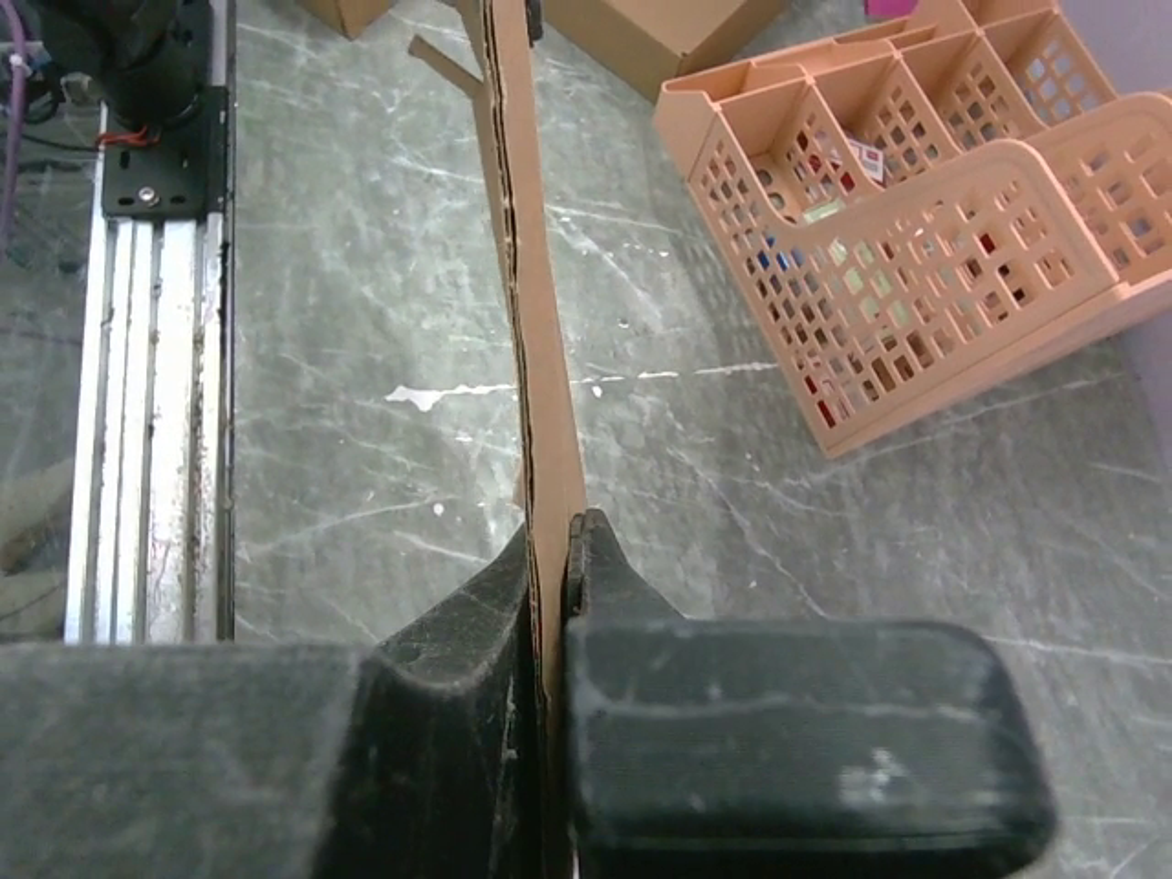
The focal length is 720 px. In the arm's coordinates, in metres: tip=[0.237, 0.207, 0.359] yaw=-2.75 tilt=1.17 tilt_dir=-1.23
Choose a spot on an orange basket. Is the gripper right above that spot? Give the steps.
Orange basket: at (934, 196)
Where the gripper would land: (530, 602)
Offset right in the image ≈ 0.186 m
Offset up in the image ≈ 0.187 m
Image right, in the arm's axes = (cos(yaw), sin(yaw)) = (cos(-2.75), sin(-2.75)) = (-0.924, -0.382)
Image up, in the arm's axes = (-sin(yaw), cos(yaw)) = (0.382, -0.924)
Move = offset right × image right + offset up × image up = 0.186 × (-0.924, -0.382) + 0.187 × (0.382, -0.924) = (-0.100, -0.244) m
Target = tip + move = (0.237, 0.207) + (-0.100, -0.244) = (0.137, -0.037) m
Length of the move = √((-0.100)² + (-0.244)²) = 0.264 m
Lined up (within 0.02 m)? 0.264 ≥ 0.02, so no
